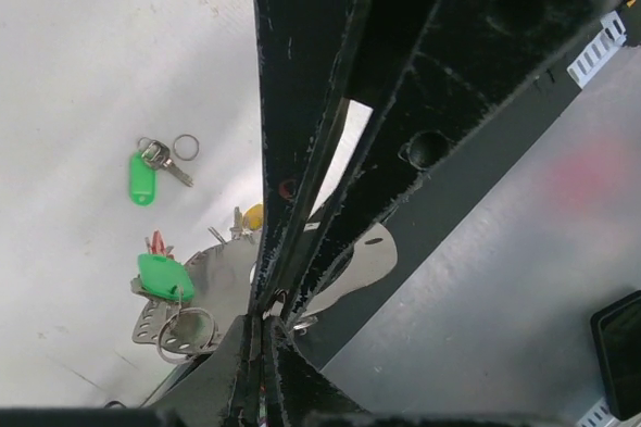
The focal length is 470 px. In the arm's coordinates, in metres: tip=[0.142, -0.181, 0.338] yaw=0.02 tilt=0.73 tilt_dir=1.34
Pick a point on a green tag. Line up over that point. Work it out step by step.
Green tag: at (141, 189)
Where the gripper would land: (199, 226)
Offset right in the image ≈ -0.051 m
Offset up in the image ≈ 0.036 m
Image right, in the arm's axes = (cos(yaw), sin(yaw)) = (cos(0.02), sin(0.02)) = (1.000, 0.020)
Image up, in the arm's axes = (-sin(yaw), cos(yaw)) = (-0.020, 1.000)
Move = offset right × image right + offset up × image up = -0.051 × (1.000, 0.020) + 0.036 × (-0.020, 1.000) = (-0.052, 0.035) m
Target = tip + move = (0.142, -0.181) + (-0.052, 0.035) = (0.090, -0.146) m
Length of the move = √((-0.052)² + 0.035²) = 0.063 m
Lined up to begin with (within 0.02 m)? 0.063 ≥ 0.02, so no
